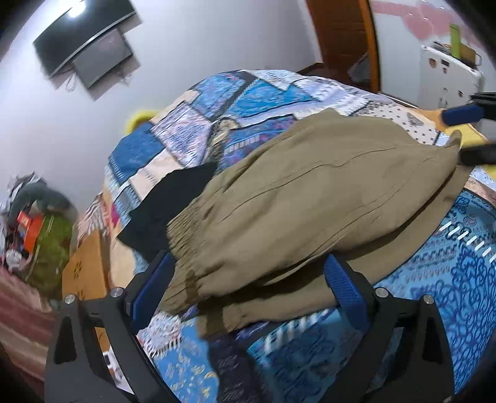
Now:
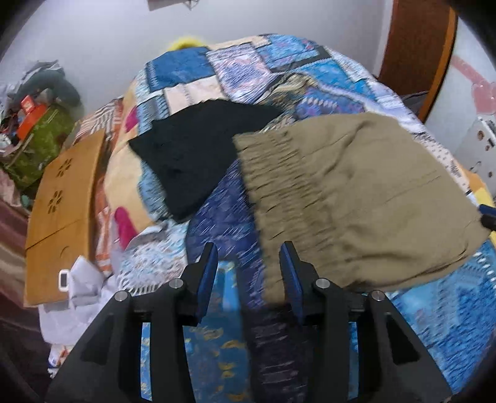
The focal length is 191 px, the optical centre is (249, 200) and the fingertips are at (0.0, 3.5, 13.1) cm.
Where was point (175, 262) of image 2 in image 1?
[173, 324]
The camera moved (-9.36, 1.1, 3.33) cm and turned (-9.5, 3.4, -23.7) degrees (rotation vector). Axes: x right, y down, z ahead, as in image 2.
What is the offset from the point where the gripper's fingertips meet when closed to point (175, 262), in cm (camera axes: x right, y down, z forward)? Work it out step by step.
Same point in image 1: (173, 324)
Lens distortion: too large to triangulate
Depth ≈ 20.1 cm
Right of the camera ≈ -8.6 cm
Down from the camera ≈ 7.2 cm
Offset = (right, down, depth) − fingertips = (-8.6, 7.2, 20.1) − (0.0, 3.5, 13.1) = (-8.6, 3.7, 7.0) cm
Between the fingers? no
